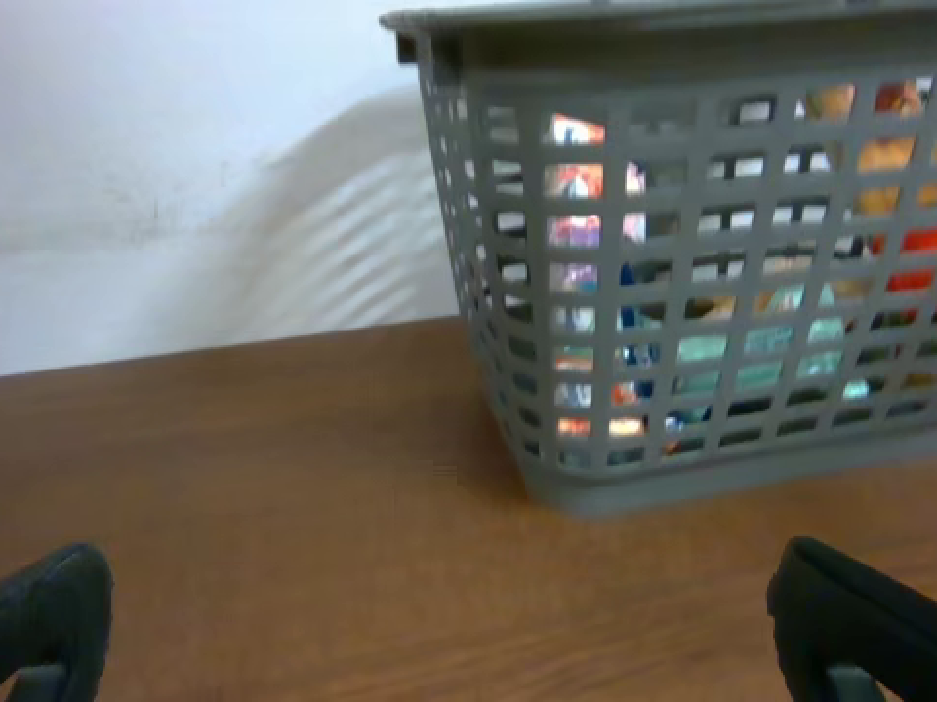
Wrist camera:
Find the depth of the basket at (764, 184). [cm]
27.3
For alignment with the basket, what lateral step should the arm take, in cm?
right: 13.0
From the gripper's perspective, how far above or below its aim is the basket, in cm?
up: 1.8
